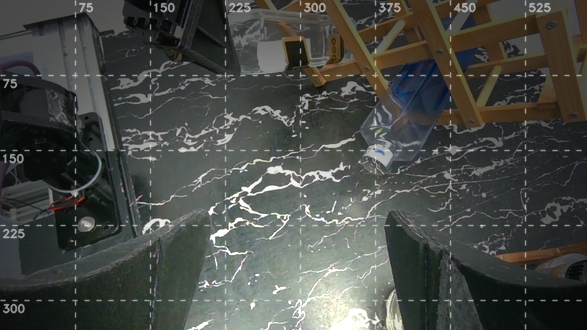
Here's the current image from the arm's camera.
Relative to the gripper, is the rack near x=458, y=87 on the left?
no

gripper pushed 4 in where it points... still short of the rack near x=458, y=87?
yes

